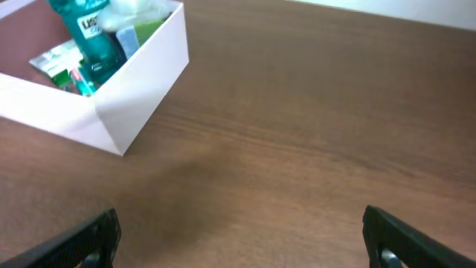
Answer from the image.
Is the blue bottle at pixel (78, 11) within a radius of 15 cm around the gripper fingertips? no
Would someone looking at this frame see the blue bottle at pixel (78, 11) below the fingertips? no
